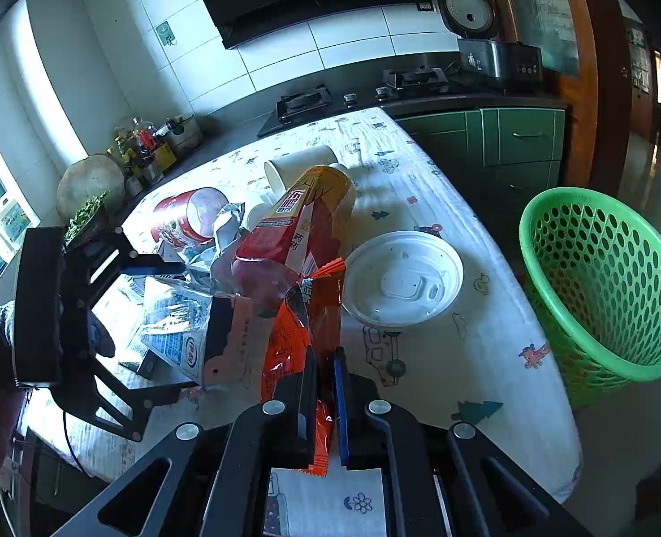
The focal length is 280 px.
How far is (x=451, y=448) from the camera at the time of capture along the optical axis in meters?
0.060

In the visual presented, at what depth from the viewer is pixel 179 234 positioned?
0.879 ft

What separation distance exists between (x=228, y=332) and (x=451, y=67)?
4.504 ft

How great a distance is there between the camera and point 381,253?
229mm

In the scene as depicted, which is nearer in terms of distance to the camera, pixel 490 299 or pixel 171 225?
pixel 490 299

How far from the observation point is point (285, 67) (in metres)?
0.977

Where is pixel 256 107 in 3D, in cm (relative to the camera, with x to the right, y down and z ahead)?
(-33.1, -74.7, 108.9)

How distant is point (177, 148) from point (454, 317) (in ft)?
3.998

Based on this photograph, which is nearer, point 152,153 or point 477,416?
point 477,416

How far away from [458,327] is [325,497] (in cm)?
14.0

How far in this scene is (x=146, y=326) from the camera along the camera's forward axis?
0.572 ft

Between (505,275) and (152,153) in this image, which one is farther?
(152,153)

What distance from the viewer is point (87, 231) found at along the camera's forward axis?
0.618 metres

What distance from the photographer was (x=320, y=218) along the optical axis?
21.6cm

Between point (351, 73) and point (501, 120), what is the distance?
26.81 inches

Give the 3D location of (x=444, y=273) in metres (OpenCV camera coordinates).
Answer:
(0.088, 0.003, 0.200)

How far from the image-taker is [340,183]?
25.8 centimetres

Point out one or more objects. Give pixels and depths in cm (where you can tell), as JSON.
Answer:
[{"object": "orange wrapper", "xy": [297, 334], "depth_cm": 12.3}, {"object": "green basket", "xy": [604, 285]}, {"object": "table", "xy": [492, 258], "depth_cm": 20.5}]
